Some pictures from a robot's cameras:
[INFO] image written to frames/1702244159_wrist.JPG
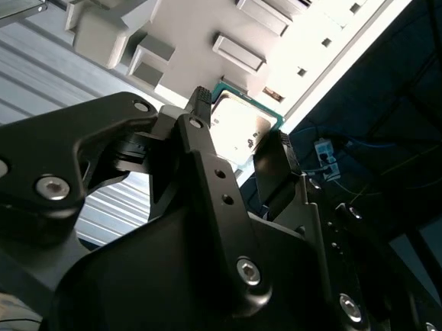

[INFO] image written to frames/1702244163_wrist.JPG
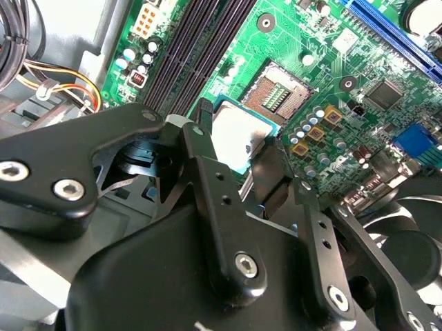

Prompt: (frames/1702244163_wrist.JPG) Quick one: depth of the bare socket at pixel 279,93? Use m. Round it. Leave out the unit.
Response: 0.21

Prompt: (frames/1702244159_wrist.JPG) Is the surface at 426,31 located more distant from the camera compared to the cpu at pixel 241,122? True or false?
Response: True.

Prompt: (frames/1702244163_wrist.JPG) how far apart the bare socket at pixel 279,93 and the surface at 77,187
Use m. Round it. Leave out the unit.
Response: 0.17

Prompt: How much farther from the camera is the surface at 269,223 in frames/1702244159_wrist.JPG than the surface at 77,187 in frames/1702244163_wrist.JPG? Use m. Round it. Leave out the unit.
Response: 0.03

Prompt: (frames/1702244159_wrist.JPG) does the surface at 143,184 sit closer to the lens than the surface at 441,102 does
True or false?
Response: True.

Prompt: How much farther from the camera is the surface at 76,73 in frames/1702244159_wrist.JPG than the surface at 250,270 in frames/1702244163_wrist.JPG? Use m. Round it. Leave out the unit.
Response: 0.29

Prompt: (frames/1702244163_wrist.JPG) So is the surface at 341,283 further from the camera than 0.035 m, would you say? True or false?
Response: True.

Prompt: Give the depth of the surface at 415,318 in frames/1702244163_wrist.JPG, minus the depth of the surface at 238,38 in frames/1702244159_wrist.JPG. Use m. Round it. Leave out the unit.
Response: -0.23

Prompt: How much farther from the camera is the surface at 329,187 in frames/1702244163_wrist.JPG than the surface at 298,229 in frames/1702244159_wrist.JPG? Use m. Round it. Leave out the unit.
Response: 0.15

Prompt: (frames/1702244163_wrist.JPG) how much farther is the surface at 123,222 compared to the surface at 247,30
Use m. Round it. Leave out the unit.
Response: 0.11

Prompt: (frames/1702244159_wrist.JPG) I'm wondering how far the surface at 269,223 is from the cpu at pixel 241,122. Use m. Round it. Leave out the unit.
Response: 0.07

